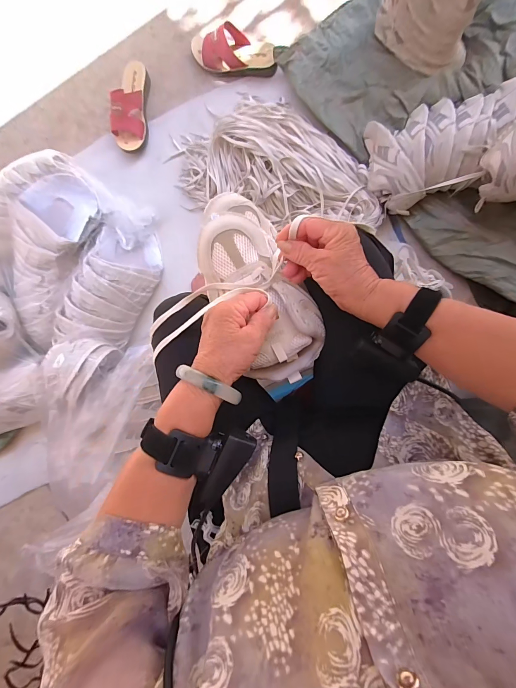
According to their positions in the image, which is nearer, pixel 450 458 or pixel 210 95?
pixel 450 458

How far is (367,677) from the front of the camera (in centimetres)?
14.6

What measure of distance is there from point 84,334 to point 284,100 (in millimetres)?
773

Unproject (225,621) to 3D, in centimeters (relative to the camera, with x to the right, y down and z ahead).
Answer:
(-2.0, 17.2, 19.1)

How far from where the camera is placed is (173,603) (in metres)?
0.227

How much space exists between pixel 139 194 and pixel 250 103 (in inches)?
14.87

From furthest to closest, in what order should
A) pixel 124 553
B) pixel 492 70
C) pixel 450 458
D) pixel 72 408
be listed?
pixel 492 70 → pixel 72 408 → pixel 450 458 → pixel 124 553

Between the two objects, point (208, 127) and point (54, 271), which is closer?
point (54, 271)

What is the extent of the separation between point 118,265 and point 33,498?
2.503 ft

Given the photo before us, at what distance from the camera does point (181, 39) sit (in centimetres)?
82.6

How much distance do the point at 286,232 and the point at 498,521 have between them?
29.2 centimetres

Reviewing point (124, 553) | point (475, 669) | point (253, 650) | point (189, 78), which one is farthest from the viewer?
point (189, 78)

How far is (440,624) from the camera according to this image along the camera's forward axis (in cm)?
15.4

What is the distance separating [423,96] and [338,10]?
32.5 cm

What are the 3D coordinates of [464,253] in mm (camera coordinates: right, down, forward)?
(494, -217, 736)

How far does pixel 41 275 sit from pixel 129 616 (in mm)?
750

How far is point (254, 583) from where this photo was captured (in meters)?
0.206

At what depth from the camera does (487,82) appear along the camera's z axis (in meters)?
0.730

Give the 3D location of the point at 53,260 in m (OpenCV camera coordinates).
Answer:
(-0.469, -0.191, 0.707)

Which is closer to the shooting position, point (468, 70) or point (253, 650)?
point (253, 650)

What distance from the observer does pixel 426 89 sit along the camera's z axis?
750 millimetres

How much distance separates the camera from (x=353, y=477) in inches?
9.25

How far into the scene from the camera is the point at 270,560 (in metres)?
0.212
